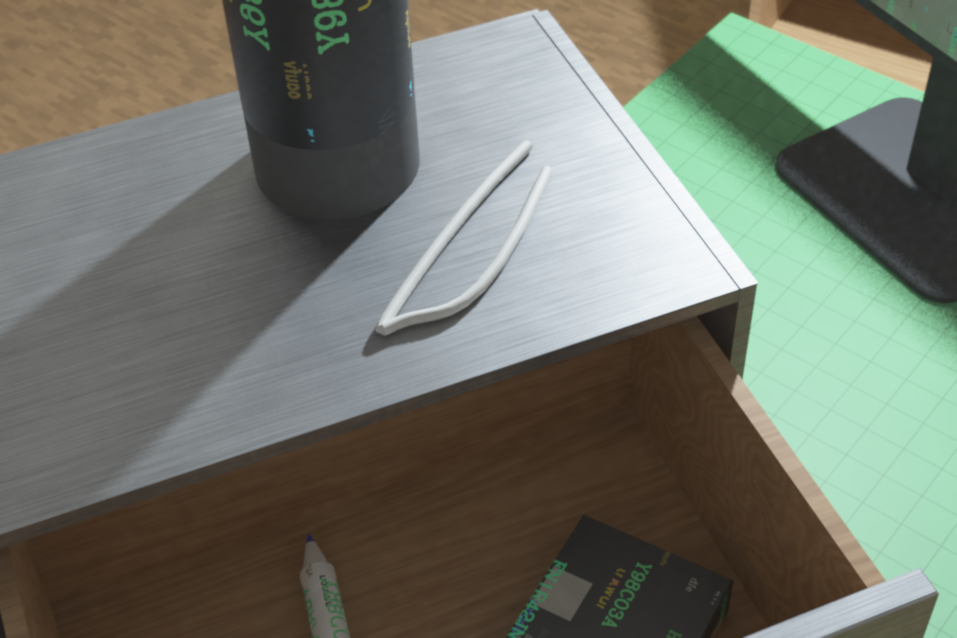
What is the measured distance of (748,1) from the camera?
8.393 ft

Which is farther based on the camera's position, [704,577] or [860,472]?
[860,472]

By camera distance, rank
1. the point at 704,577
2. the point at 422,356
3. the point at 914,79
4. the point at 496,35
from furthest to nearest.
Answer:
1. the point at 914,79
2. the point at 496,35
3. the point at 704,577
4. the point at 422,356

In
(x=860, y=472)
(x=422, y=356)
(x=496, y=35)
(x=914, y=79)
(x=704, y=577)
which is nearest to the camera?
(x=422, y=356)

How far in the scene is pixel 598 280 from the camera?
62.4 cm

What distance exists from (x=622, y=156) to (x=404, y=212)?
0.104 meters

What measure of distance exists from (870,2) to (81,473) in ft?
2.898

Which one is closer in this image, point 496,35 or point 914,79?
point 496,35

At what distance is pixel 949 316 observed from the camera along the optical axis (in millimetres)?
1190

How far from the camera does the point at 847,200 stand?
1.272m

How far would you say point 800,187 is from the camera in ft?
4.225

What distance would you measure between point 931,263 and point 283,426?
78.8cm

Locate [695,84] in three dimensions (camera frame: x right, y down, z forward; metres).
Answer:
(0.206, -0.223, 1.404)

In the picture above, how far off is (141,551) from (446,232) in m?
0.208

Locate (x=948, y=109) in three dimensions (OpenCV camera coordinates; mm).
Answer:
(386, -172, 1218)

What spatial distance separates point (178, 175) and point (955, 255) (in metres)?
0.761

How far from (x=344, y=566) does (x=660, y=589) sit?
14.9cm

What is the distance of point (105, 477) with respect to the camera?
0.560 m

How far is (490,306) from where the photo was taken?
2.019ft

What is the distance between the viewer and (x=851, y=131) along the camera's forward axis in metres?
1.335

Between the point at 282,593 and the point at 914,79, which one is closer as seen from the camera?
the point at 282,593

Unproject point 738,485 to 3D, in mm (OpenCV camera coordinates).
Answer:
(114, 73, 648)

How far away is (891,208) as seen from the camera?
1.264m
